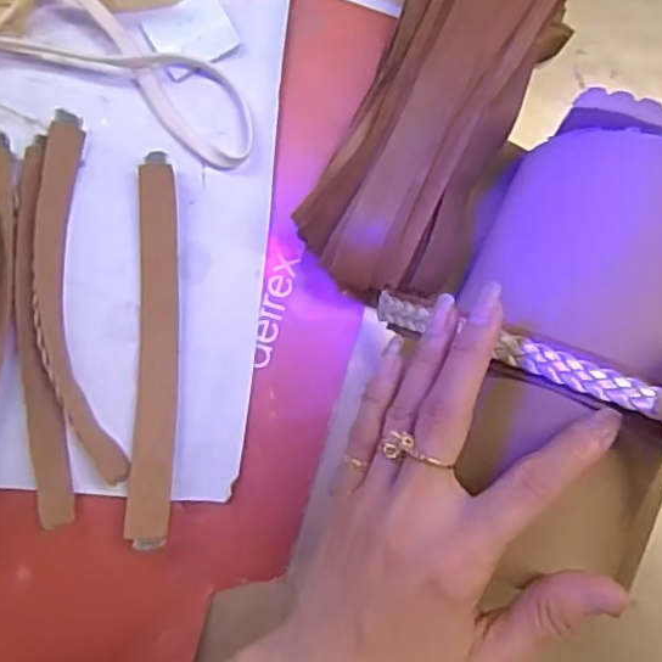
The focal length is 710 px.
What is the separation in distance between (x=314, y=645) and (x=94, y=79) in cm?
29.7

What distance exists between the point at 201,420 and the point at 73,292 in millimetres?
92

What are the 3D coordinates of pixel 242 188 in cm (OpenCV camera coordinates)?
(-4.5, -7.6, 38.0)

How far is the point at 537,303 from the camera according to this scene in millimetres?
319

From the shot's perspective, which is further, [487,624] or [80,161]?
[80,161]

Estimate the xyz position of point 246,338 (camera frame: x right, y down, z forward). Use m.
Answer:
(-0.042, 0.003, 0.377)

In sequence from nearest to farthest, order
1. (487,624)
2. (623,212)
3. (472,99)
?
(487,624) → (623,212) → (472,99)

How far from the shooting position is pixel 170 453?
1.202ft

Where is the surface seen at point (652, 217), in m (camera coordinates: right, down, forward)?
(0.136, -0.048, 0.286)

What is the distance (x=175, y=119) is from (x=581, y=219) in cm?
21.5

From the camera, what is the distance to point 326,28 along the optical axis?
1.263ft

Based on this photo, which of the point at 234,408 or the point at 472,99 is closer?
the point at 472,99

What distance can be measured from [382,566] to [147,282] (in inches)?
7.90

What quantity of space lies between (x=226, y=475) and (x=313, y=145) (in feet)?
0.581

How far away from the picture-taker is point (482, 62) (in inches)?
13.33

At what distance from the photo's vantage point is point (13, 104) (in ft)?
1.261

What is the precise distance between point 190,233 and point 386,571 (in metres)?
0.209

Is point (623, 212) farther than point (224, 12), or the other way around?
point (224, 12)

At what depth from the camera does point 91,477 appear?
36.6 cm

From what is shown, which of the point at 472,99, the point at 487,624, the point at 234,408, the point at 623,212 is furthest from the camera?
the point at 234,408

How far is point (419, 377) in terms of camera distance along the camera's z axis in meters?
0.263

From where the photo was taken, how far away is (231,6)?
1.251 ft

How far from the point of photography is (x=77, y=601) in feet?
1.227
